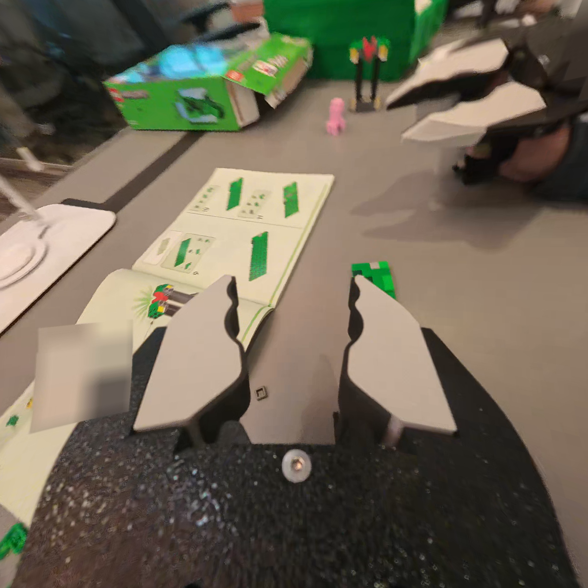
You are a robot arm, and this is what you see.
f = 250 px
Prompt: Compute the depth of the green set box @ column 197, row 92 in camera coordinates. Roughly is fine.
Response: ~402 mm

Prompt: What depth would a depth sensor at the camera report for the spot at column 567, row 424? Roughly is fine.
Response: ~147 mm

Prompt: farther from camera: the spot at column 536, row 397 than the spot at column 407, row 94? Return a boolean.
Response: false

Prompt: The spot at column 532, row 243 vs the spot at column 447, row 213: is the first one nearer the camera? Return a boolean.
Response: true

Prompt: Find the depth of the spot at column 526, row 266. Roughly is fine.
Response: ~210 mm

